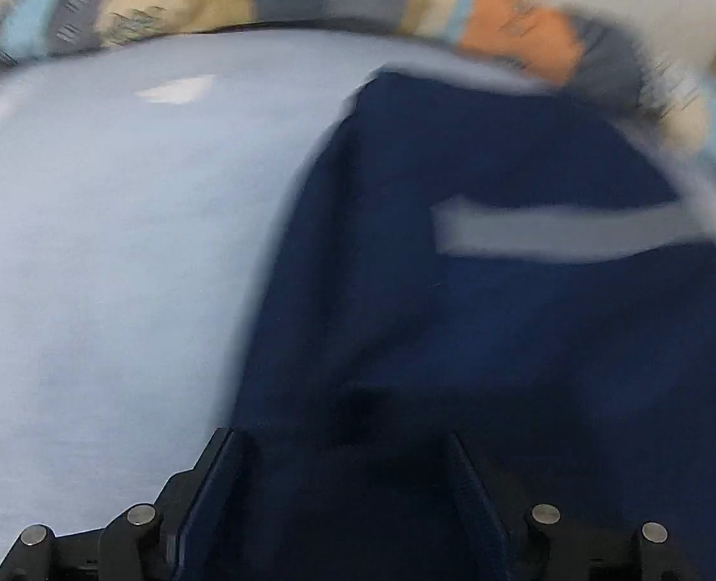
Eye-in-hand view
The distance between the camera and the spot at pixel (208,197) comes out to 22.8 cm.
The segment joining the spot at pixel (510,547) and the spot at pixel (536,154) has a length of 19.9 cm.
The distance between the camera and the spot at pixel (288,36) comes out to 48.7 cm.
